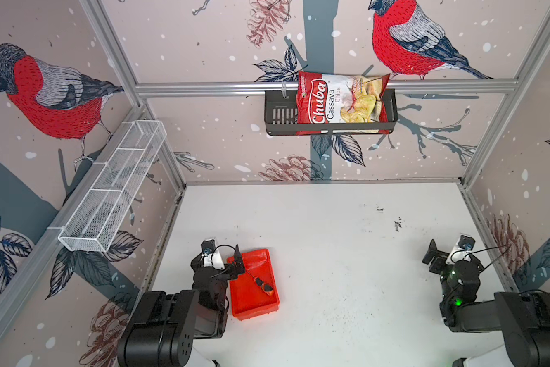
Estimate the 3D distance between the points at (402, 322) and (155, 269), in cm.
83.5
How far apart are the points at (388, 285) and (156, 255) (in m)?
0.814
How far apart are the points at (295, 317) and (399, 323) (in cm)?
30.3
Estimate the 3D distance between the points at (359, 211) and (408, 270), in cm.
28.1
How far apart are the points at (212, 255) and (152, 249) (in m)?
0.450
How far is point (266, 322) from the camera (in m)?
0.876
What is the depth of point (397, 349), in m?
0.849
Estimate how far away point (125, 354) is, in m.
0.448
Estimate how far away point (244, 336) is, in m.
0.859
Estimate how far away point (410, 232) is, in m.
1.083
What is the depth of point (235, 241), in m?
1.073
